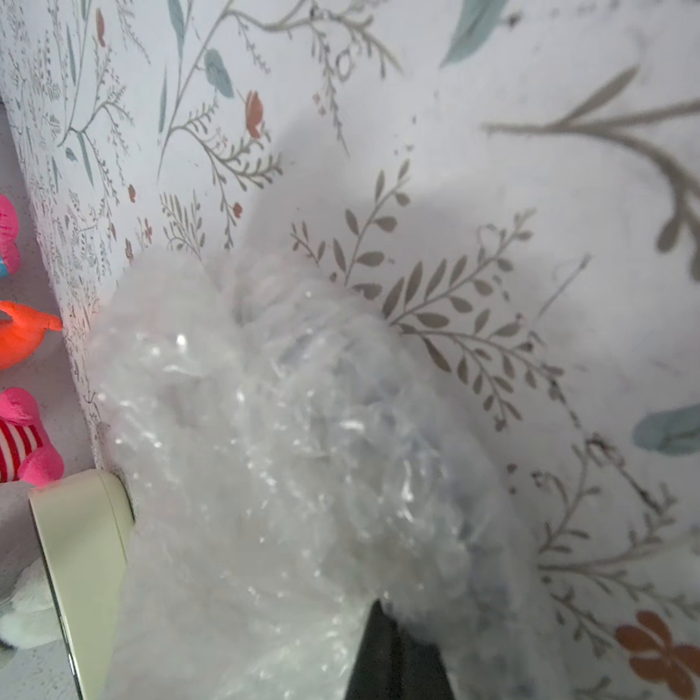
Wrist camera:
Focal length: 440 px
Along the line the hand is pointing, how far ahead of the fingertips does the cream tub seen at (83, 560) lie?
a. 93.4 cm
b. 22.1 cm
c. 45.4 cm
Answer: b.
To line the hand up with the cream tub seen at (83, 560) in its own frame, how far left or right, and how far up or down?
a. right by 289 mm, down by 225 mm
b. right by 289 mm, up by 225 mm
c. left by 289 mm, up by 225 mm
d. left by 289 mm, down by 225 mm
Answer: d.
